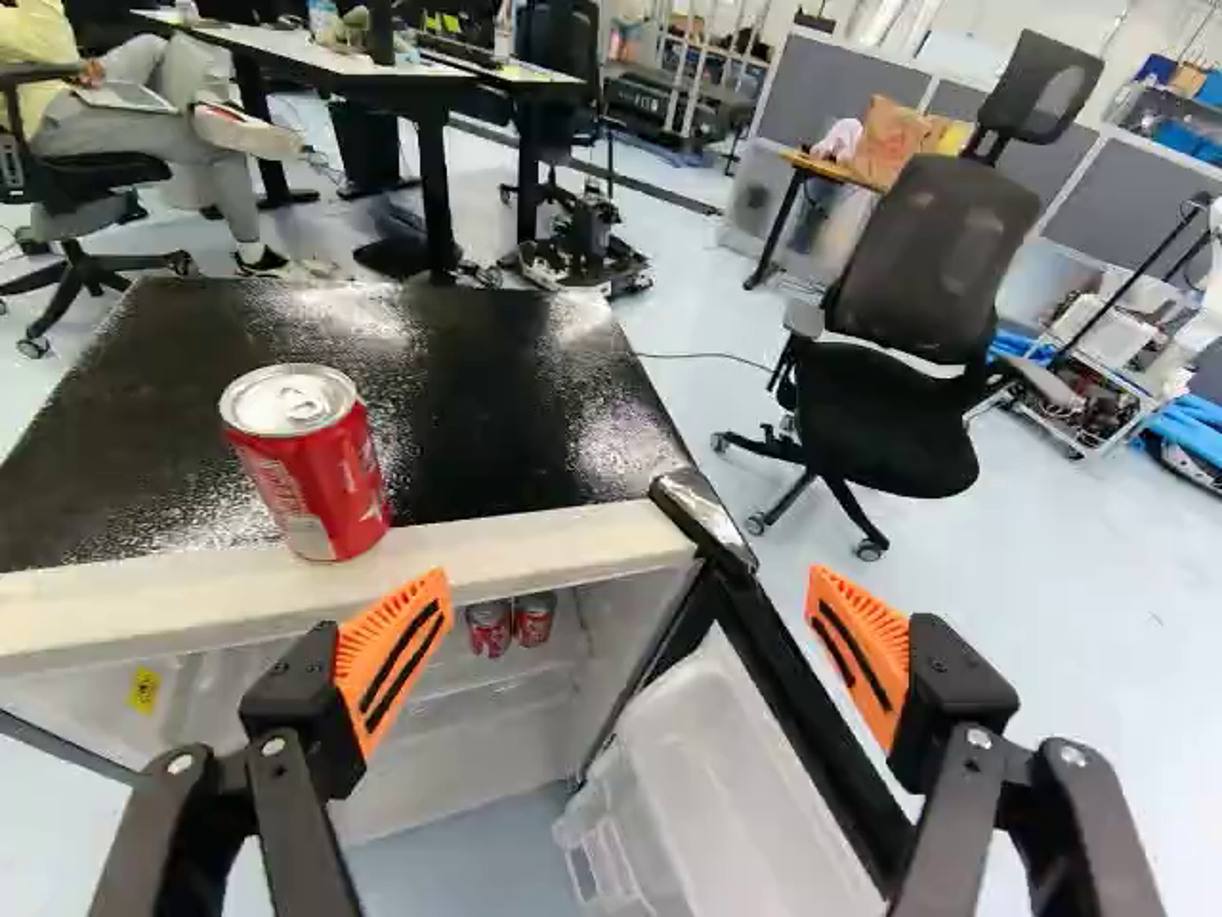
the red drink can span = 111 millimeters
nearer item, the red drink can vs the black office chair = the red drink can
d(the black office chair, the desk) = 1707 millimeters
